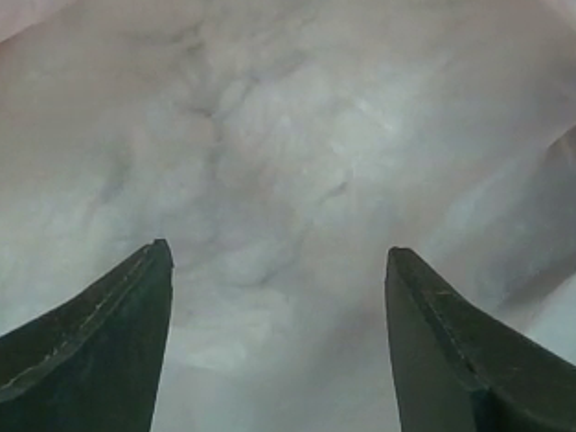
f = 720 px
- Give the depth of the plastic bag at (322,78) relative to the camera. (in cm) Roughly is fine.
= 26
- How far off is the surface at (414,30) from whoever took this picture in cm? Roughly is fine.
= 27
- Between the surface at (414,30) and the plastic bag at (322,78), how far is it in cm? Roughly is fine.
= 4
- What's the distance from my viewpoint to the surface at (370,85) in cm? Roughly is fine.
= 27
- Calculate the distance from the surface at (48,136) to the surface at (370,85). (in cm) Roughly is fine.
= 12
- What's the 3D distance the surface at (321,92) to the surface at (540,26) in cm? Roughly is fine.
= 10
